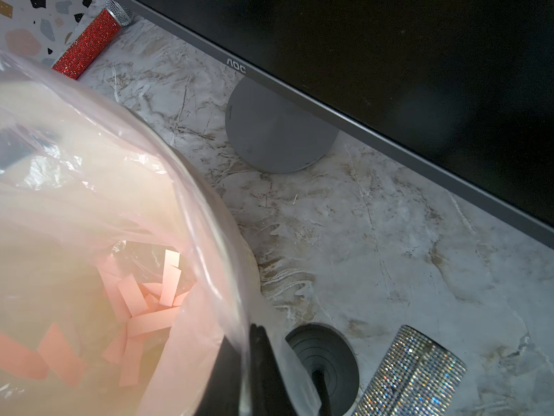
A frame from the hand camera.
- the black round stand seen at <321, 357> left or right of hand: right
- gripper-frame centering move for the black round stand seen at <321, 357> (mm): right: 106 and down: 241
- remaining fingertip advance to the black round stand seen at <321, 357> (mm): 147
